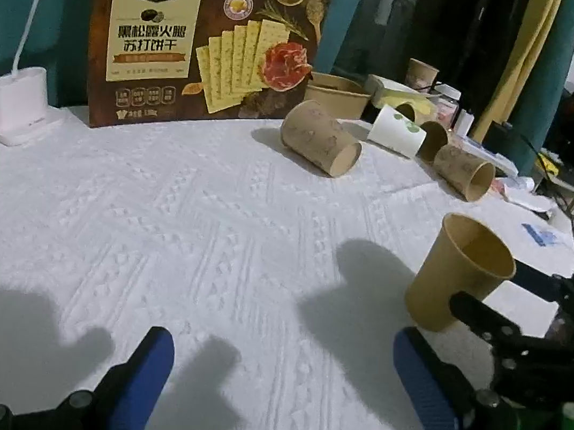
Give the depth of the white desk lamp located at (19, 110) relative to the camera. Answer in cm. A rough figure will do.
31cm, roughly.

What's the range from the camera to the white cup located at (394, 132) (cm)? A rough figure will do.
I'd estimate 50cm.

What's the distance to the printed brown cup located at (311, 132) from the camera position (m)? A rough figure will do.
I'd estimate 0.38m.

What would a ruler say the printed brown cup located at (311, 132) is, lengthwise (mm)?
Around 104mm long.

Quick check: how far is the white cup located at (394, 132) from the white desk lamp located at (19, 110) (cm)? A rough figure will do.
My estimate is 57cm.

